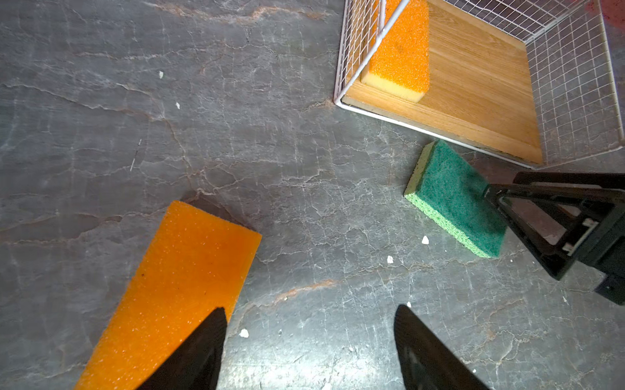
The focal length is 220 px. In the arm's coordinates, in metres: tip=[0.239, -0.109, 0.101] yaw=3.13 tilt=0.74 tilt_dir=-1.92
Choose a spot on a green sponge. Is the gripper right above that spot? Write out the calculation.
Green sponge: pixel (446, 187)
Going straight down, the gripper lands at: (274, 285)
Offset right in the image: about 0.172 m
Offset up in the image: about 0.085 m
Image right, in the arm's axes = (cos(yaw), sin(yaw)) = (cos(3.13), sin(3.13)) = (-1.000, 0.012)
Image up, in the arm's axes = (-sin(yaw), cos(yaw)) = (-0.012, -1.000)
Move = offset right * image right + offset up * image up = 0.172 * (-1.000, 0.012) + 0.085 * (-0.012, -1.000) = (-0.173, -0.083) m
Goal = tip + move = (0.239, -0.109) + (-0.173, -0.083) = (0.066, -0.192) m
Distance to move = sqrt((-0.173)^2 + (-0.083)^2) = 0.192 m
Lined up (within 0.02 m)? 0.192 >= 0.02, so no
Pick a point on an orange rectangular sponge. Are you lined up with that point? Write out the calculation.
Orange rectangular sponge: pixel (192, 272)
Going straight down, the gripper lands at: (274, 285)
Offset right in the image: about -0.060 m
Offset up in the image: about 0.013 m
Image right, in the arm's axes = (cos(yaw), sin(yaw)) = (cos(3.13), sin(3.13)) = (-1.000, 0.012)
Image up, in the arm's axes = (-sin(yaw), cos(yaw)) = (-0.012, -1.000)
Move = offset right * image right + offset up * image up = -0.060 * (-1.000, 0.012) + 0.013 * (-0.012, -1.000) = (0.060, -0.014) m
Goal = tip + move = (0.239, -0.109) + (0.060, -0.014) = (0.299, -0.123) m
Distance to move = sqrt(0.060^2 + (-0.014)^2) = 0.062 m
Lined up (within 0.02 m)? 0.062 >= 0.02, so no
